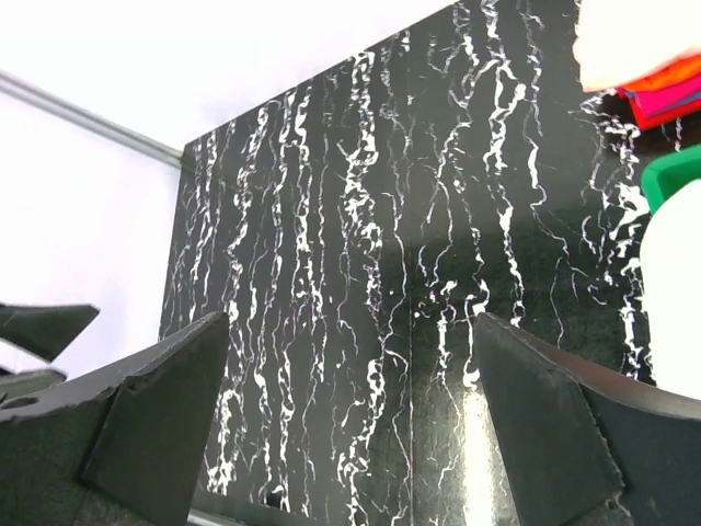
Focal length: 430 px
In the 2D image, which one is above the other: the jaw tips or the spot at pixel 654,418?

The jaw tips

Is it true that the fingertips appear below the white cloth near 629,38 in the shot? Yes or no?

Yes

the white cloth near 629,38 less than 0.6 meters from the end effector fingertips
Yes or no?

Yes

